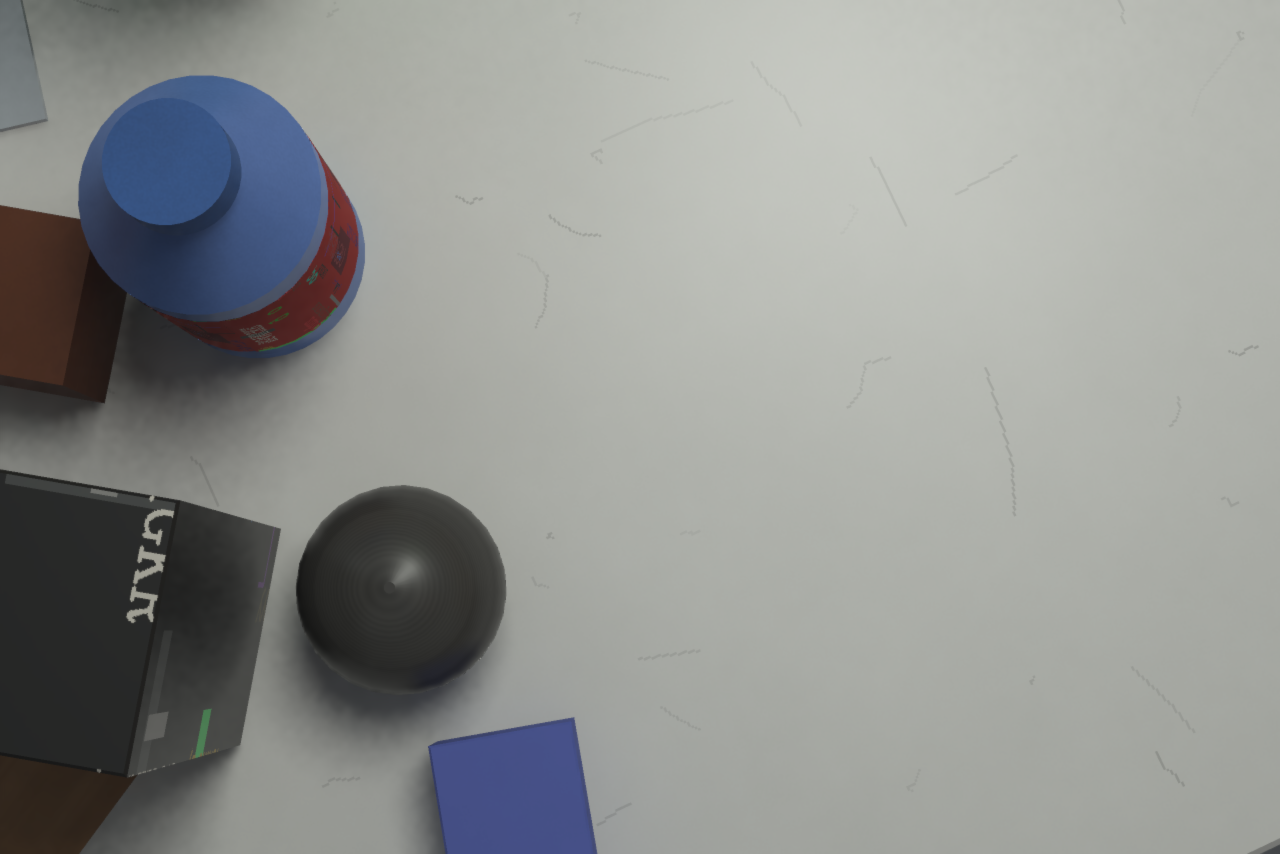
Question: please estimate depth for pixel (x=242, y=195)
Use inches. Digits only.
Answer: 20.1

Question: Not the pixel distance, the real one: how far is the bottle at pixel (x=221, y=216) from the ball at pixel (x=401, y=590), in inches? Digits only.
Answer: 4.3

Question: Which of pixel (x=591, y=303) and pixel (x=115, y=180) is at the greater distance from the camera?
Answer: pixel (x=591, y=303)

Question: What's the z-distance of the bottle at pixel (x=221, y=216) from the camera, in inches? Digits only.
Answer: 19.9

